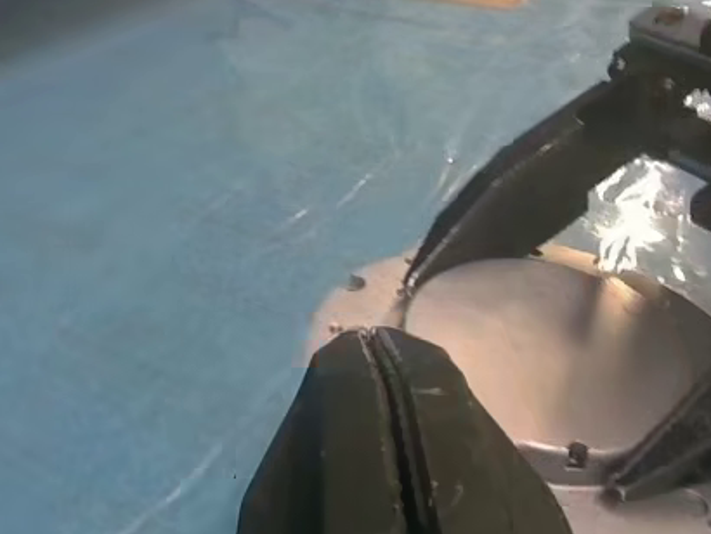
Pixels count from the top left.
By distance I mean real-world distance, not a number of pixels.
The distance of pixel (356, 300) from pixel (144, 430) is about 6.5 cm.
The range from the camera to pixel (91, 290) is 21.4 cm.
Judging by eye, pixel (130, 80) is 36.7 cm from the camera.
In terms of distance to the camera, between pixel (356, 300) and pixel (134, 229) the larger belongs to pixel (134, 229).
